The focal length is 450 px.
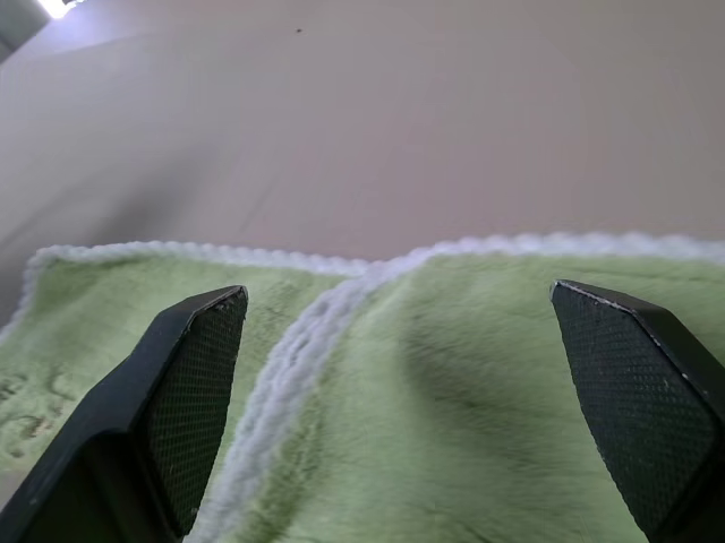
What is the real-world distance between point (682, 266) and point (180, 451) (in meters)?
0.14

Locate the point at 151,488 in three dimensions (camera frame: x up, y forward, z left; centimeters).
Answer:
(-2.9, 5.9, 2.7)

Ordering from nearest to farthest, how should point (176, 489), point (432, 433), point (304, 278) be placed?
point (176, 489)
point (432, 433)
point (304, 278)

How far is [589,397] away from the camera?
0.281ft

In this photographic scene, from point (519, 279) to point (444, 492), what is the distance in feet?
0.22

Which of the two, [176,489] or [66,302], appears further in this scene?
[66,302]

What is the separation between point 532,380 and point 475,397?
0.02 meters

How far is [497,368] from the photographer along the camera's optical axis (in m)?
0.13

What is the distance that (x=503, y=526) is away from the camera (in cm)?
10.9

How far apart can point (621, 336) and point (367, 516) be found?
0.09 metres

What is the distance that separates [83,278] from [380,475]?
0.20 meters

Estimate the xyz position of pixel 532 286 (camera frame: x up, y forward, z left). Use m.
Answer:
(-0.005, 0.138, -0.055)

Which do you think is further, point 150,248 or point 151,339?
point 150,248

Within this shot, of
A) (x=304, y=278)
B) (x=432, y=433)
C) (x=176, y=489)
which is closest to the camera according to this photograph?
(x=176, y=489)

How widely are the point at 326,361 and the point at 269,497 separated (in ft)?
0.14

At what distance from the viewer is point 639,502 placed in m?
0.07

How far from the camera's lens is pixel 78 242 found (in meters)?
0.28

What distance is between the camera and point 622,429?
74mm

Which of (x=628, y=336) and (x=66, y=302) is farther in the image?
(x=66, y=302)

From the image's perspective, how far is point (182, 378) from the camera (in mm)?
67

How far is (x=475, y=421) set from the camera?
0.12m

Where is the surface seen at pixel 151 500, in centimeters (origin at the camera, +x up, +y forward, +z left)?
(-3.1, 6.0, 2.8)

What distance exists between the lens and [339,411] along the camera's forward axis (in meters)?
0.14
